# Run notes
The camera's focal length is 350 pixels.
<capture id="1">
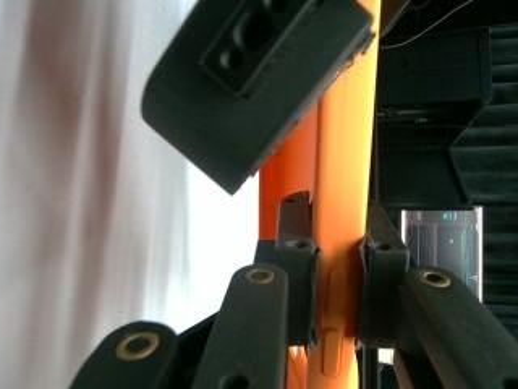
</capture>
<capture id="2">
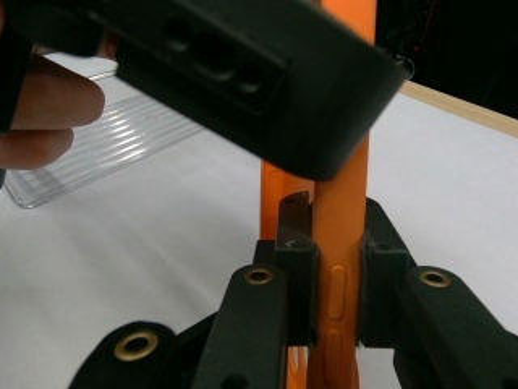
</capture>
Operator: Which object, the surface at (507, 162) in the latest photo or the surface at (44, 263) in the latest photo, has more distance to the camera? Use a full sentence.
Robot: Depth comparison of the surface at (507, 162) in the latest photo and the surface at (44, 263) in the latest photo: the farther is the surface at (507, 162) in the latest photo.
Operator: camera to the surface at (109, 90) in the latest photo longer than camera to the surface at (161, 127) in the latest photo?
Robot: yes
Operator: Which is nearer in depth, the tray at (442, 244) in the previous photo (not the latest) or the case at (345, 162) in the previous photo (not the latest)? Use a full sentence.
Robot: Between the case at (345, 162) in the previous photo (not the latest) and the tray at (442, 244) in the previous photo (not the latest), the nearer to the camera turns out to be the case.
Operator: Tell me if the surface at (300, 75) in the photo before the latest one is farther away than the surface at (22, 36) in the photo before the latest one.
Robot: no
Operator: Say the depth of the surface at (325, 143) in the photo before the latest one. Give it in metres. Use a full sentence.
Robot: From the look of it, the surface at (325, 143) in the photo before the latest one is 0.072 metres from the camera.
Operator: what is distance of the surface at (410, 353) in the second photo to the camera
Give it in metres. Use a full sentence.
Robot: The surface at (410, 353) in the second photo has a depth from the camera of 0.078 metres.
